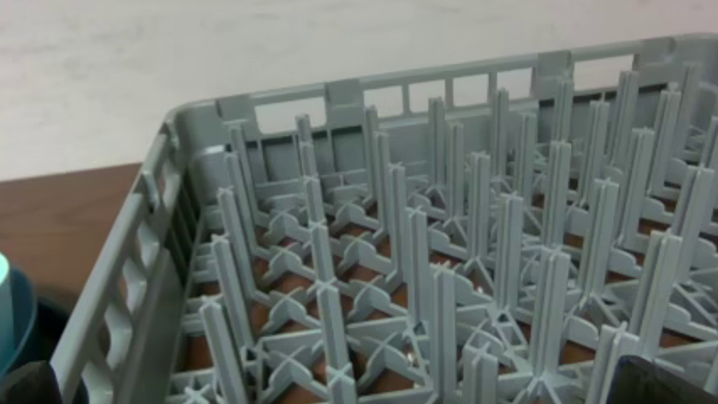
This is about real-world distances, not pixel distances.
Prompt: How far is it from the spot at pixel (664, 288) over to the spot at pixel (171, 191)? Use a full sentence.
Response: The distance from the spot at pixel (664, 288) to the spot at pixel (171, 191) is 12.1 in.

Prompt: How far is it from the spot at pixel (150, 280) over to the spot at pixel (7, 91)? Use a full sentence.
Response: The distance from the spot at pixel (150, 280) to the spot at pixel (7, 91) is 14.9 in.

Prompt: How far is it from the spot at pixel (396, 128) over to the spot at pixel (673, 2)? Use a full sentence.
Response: The distance from the spot at pixel (396, 128) to the spot at pixel (673, 2) is 13.9 in.

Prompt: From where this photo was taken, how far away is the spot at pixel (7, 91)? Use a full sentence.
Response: The distance from the camera to the spot at pixel (7, 91) is 21.7 in.

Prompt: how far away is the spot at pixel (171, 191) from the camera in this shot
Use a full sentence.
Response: The distance from the camera to the spot at pixel (171, 191) is 15.1 in.

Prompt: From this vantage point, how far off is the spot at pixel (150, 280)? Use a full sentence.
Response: The spot at pixel (150, 280) is at a depth of 12.3 in.

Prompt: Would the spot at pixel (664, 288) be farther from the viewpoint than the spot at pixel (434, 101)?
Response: No.

